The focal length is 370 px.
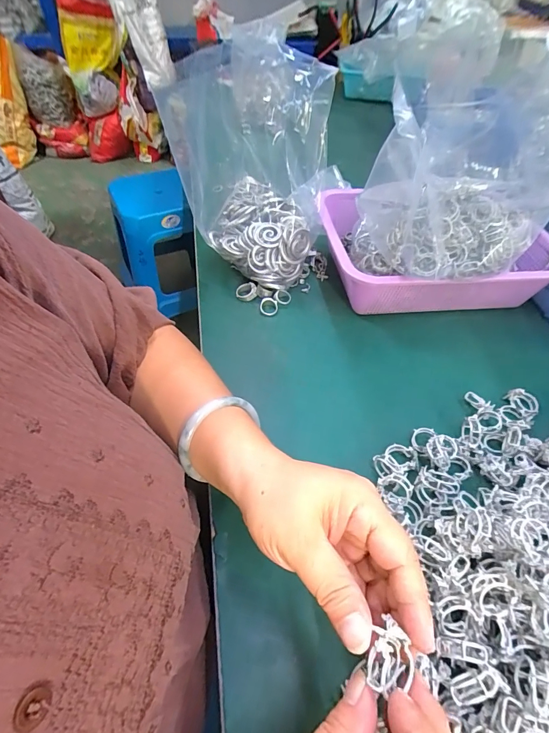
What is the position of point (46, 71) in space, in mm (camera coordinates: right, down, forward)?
(-1270, -1639, 2047)

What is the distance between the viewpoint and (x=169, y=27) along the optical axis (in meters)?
1.929

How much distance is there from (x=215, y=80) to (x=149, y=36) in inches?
83.22

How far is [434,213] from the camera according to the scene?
394 millimetres

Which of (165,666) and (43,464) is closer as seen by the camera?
(43,464)

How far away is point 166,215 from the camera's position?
1.140 metres

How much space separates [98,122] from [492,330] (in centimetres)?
263.9

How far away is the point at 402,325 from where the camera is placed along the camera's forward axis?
484 millimetres

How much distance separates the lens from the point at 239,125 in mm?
417

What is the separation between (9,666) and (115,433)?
0.332 ft

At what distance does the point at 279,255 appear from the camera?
18.70 inches

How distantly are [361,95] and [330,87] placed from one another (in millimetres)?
830

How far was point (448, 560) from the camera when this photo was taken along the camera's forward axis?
25.5 cm

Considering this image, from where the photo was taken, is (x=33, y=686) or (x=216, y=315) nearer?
(x=33, y=686)

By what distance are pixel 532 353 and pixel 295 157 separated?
38.2 centimetres

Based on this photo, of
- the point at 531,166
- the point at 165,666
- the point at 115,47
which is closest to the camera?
the point at 165,666

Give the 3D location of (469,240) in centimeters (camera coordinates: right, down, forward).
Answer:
(21.6, -13.9, 40.6)

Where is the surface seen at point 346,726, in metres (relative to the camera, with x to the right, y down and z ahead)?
(0.031, 0.157, 0.160)

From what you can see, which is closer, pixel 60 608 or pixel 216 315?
pixel 60 608

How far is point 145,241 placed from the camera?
1.156 meters

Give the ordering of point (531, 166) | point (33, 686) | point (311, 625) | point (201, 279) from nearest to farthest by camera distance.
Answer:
point (33, 686), point (311, 625), point (201, 279), point (531, 166)

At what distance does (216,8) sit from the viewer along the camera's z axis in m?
1.785

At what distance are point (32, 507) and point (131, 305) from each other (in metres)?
0.169
